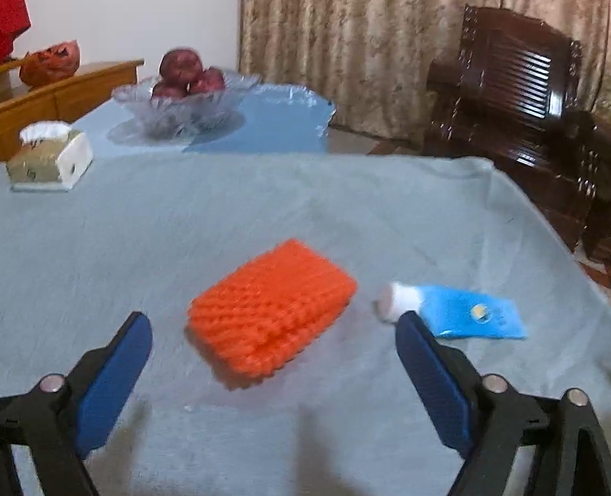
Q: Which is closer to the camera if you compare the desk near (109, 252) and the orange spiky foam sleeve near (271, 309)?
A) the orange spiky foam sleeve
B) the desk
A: A)
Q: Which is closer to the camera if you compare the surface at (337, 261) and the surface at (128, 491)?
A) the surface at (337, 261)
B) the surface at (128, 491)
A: B)
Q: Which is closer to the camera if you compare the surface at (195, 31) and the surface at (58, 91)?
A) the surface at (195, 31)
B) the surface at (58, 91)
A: B)
